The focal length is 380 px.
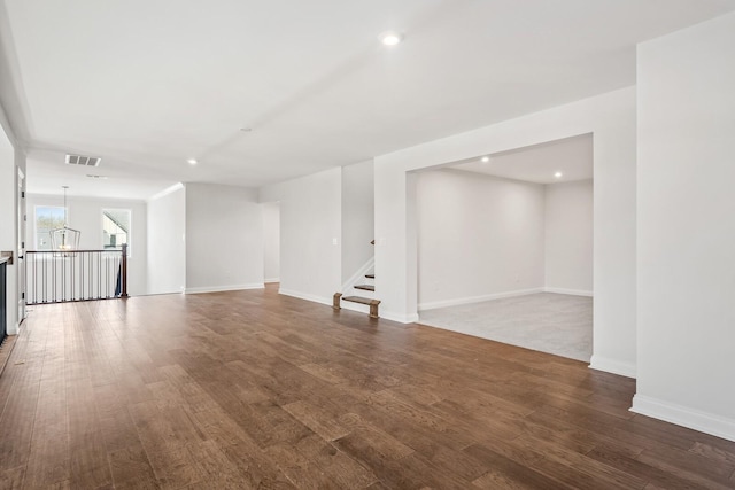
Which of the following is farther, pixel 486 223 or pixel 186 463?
pixel 486 223

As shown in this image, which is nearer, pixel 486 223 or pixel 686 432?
pixel 686 432

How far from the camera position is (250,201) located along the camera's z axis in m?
9.62

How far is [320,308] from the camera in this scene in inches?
270

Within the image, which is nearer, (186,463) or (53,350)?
(186,463)

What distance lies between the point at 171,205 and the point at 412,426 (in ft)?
30.3

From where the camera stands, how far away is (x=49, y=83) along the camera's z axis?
3.29m

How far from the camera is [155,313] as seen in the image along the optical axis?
243 inches

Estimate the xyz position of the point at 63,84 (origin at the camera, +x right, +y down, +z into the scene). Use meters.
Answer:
(-2.63, -1.39, 3.32)

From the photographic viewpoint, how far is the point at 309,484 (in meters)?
1.84

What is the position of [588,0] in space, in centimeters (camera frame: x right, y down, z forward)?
(125, -138, 217)

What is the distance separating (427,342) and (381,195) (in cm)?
246

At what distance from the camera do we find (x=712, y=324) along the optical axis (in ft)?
7.88

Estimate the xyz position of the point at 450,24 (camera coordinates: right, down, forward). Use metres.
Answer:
(0.52, -1.38, 2.40)

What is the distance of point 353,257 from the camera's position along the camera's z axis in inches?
280

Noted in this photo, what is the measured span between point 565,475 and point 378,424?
3.54 ft

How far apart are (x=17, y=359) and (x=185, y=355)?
5.20ft

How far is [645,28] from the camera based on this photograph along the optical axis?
249 cm

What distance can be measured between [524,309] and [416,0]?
565 centimetres

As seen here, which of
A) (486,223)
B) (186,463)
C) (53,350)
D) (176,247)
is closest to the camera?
(186,463)

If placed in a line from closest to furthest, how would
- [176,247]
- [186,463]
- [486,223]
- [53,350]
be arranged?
[186,463], [53,350], [486,223], [176,247]

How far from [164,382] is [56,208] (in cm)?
1091

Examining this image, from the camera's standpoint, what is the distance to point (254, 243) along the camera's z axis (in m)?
9.65
